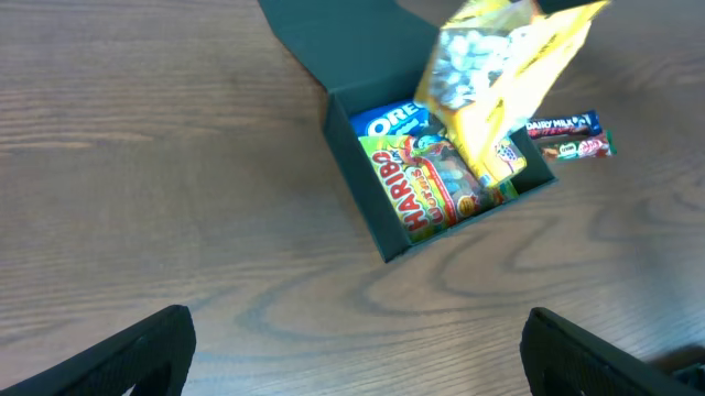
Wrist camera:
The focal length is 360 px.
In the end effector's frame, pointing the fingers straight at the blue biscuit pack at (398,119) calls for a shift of 5.3 cm right and 3.4 cm down.
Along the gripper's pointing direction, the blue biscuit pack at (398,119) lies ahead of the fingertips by 36.7 cm.
